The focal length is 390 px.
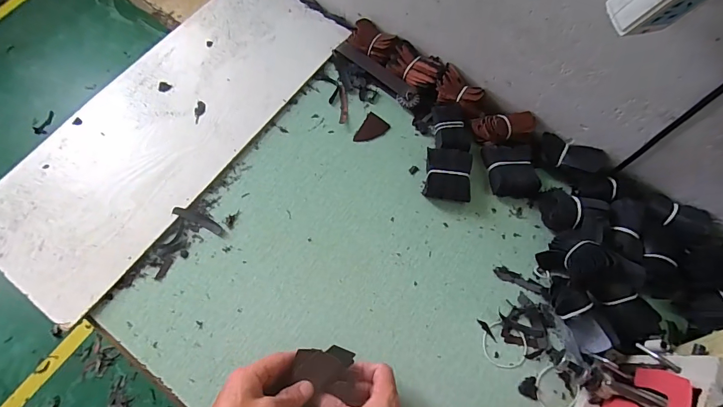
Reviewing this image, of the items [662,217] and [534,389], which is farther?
[662,217]

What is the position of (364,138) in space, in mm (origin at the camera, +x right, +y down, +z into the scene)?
(5, -92, 559)

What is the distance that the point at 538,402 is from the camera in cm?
44.0

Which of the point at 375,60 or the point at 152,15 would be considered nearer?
the point at 375,60

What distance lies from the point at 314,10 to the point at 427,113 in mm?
257

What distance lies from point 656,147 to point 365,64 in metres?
0.39

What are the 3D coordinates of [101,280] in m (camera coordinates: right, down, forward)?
(-0.310, 0.092, 0.466)

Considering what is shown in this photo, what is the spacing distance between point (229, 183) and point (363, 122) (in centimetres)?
20.6

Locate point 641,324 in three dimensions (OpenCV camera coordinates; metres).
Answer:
(0.311, 0.134, 0.433)

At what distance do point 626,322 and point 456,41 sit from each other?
39.6 cm

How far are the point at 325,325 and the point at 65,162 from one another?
413mm

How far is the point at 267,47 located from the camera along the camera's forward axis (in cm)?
60.4

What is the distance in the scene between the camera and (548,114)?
1.726 feet

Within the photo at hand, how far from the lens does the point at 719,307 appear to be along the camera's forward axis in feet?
1.48

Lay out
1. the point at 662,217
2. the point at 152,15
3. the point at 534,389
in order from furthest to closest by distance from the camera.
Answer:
the point at 152,15 > the point at 662,217 > the point at 534,389

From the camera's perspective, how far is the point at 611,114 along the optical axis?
46.6 cm

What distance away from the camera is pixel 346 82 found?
1.924ft

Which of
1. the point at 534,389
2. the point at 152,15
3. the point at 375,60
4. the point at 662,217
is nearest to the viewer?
the point at 534,389

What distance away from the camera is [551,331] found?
466 mm

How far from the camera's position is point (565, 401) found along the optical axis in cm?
44.0

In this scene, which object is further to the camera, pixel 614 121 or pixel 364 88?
pixel 364 88

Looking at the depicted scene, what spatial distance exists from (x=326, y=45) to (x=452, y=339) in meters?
0.46

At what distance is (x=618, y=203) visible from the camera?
503mm
